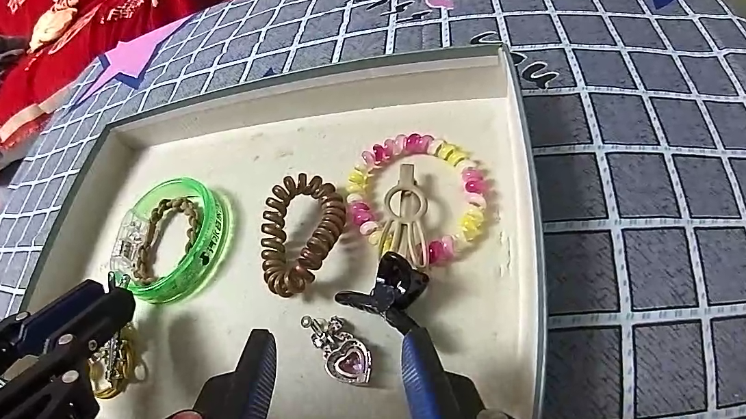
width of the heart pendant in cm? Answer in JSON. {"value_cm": 1.7}
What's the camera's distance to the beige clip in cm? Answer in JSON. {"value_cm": 18.3}
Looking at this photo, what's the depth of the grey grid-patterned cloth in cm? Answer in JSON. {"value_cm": 14.2}
